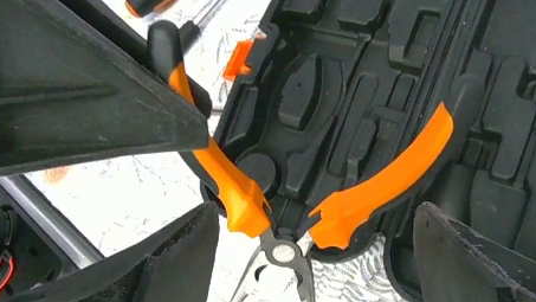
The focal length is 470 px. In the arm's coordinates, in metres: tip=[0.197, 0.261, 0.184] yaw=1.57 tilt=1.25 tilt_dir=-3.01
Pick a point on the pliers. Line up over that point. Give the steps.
Pliers: at (389, 180)
Going straight down, the gripper lands at: (359, 238)
Offset right in the image ≈ 0.016 m
Offset up in the image ≈ 0.020 m
Image right, in the arm's axes = (cos(yaw), sin(yaw)) = (cos(1.57), sin(1.57)) = (0.001, 1.000)
Image up, in the arm's axes = (-sin(yaw), cos(yaw)) = (-1.000, 0.001)
Move = offset right × image right + offset up × image up = 0.016 × (0.001, 1.000) + 0.020 × (-1.000, 0.001) = (-0.020, 0.016) m
Goal = tip + move = (0.197, 0.261) + (-0.020, 0.016) = (0.177, 0.277) m
Distance to move = √((-0.020)² + 0.016²) = 0.026 m
Already lined up (within 0.02 m)? 0.026 ≥ 0.02, so no
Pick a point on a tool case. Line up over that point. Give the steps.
Tool case: at (525, 81)
Going straight down, the gripper lands at: (359, 238)
Offset right in the image ≈ 0.080 m
Offset up in the image ≈ 0.113 m
Image right, in the arm's axes = (cos(yaw), sin(yaw)) = (cos(1.57), sin(1.57)) = (0.001, 1.000)
Image up, in the arm's axes = (-sin(yaw), cos(yaw)) = (-1.000, 0.001)
Move = offset right × image right + offset up × image up = 0.080 × (0.001, 1.000) + 0.113 × (-1.000, 0.001) = (-0.113, 0.080) m
Goal = tip + move = (0.197, 0.261) + (-0.113, 0.080) = (0.084, 0.341) m
Distance to move = √((-0.113)² + 0.080²) = 0.138 m
Already lined up (within 0.02 m)? 0.138 ≥ 0.02, so no
